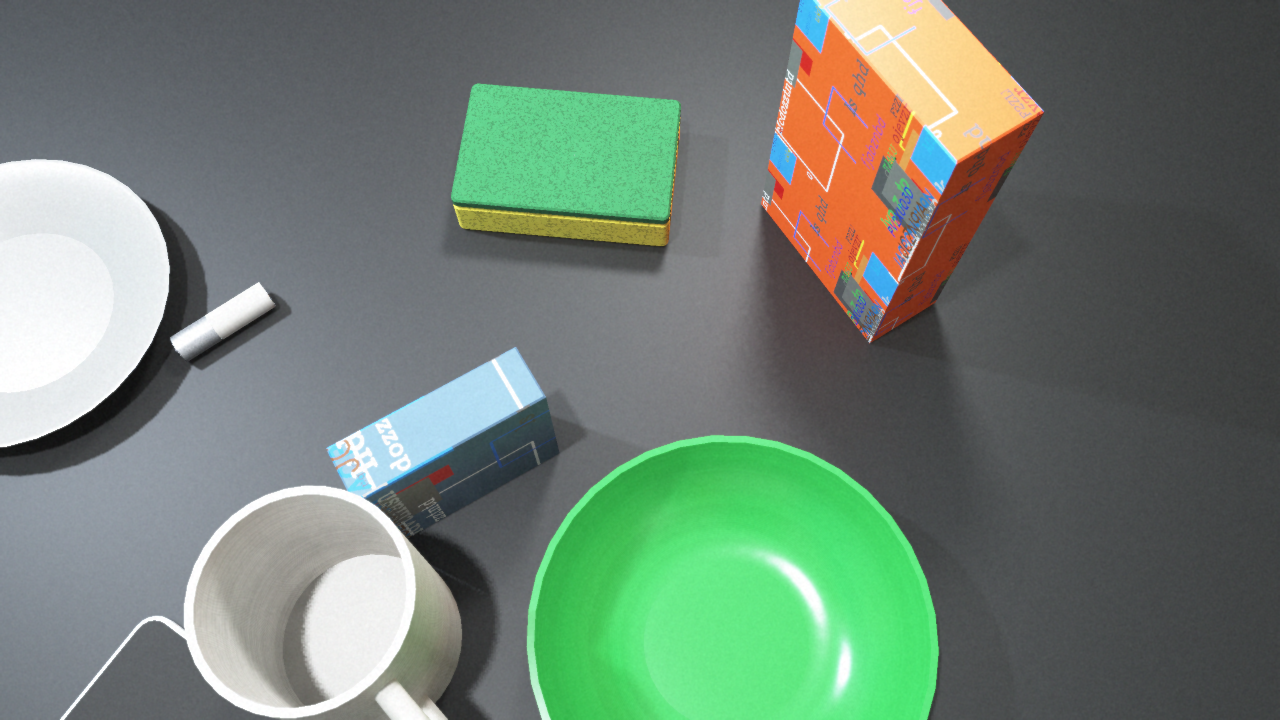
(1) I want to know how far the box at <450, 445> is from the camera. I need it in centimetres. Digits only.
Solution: 44.7
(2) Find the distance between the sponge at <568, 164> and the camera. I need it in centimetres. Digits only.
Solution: 55.3
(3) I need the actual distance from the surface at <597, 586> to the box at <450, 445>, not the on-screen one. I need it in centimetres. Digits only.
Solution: 9.7
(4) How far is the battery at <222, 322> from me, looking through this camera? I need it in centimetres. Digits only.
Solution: 54.0
